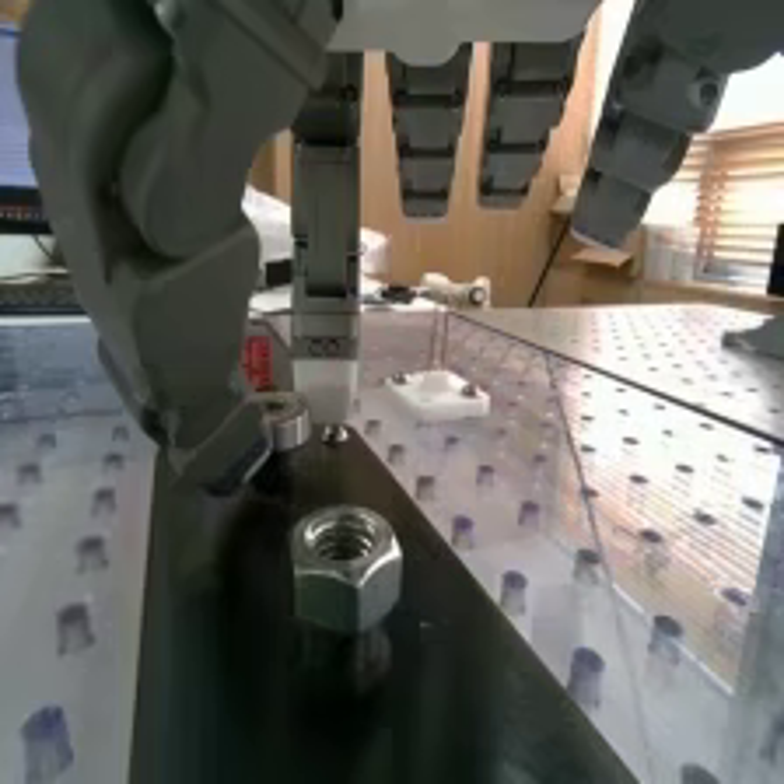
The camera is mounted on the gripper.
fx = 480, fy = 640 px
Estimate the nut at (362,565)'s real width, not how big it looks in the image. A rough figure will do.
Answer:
The nut at (362,565): about 2 cm.
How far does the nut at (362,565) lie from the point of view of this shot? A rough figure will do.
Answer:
Estimated at 8 cm.
